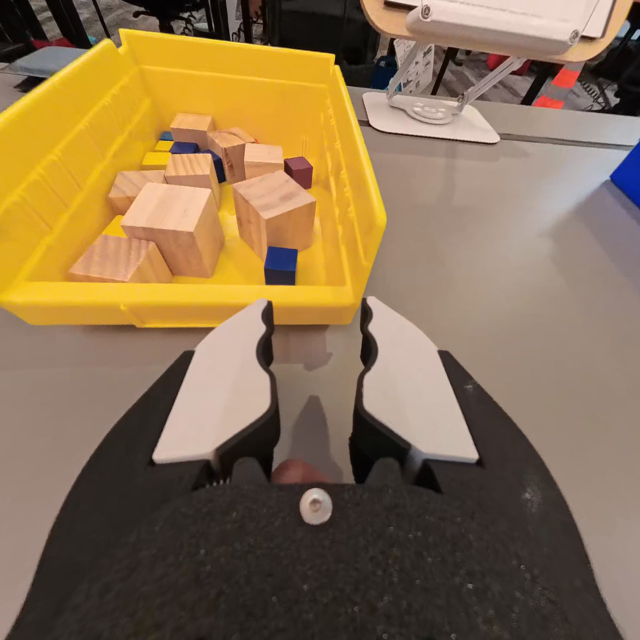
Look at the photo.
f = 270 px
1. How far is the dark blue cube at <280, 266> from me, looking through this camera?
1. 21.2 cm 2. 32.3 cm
1.
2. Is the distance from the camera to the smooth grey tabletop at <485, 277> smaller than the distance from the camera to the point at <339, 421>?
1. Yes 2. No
2.
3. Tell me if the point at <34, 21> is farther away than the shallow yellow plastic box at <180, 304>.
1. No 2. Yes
2.
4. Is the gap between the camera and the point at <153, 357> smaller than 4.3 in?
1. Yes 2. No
2.
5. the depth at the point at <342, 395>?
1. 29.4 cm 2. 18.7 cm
2.
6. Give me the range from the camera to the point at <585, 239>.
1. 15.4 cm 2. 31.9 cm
2.
